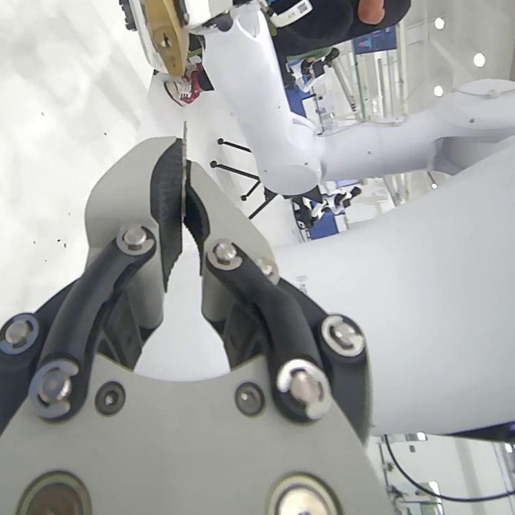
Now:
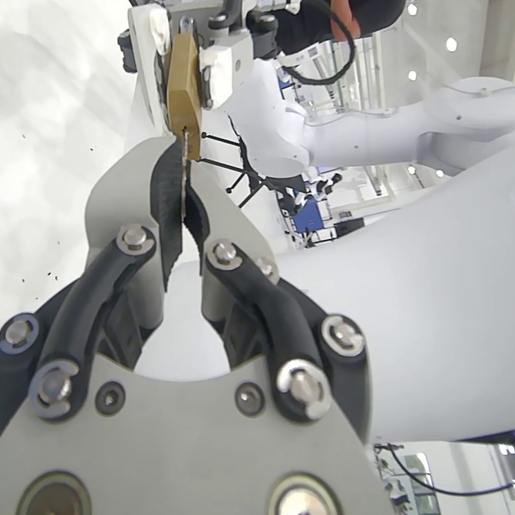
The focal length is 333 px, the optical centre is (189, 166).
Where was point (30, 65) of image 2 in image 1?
[53, 49]
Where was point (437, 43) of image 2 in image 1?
[465, 58]
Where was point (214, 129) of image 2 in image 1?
[231, 136]
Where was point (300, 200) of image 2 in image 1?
[317, 212]
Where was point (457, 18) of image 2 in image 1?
[486, 33]
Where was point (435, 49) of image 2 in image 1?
[463, 64]
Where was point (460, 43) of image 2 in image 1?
[488, 59]
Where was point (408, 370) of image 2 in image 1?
[402, 357]
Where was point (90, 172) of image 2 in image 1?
[103, 153]
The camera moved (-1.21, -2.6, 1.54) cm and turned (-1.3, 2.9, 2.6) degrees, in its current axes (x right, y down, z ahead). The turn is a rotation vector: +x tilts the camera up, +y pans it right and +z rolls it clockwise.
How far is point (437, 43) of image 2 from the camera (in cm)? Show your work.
Same point in image 1: (465, 58)
Lens distortion: too large to triangulate
Depth ≈ 484.1 cm
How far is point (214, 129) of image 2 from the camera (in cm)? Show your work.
Same point in image 1: (231, 136)
Lens distortion: small
With the camera's turn undone = (231, 136) rotated by (1.3, -2.9, -2.6) degrees = (212, 127)
Shift in x = 212 − 214 = -2 px, too small to triangulate
Depth ≈ 340.9 cm
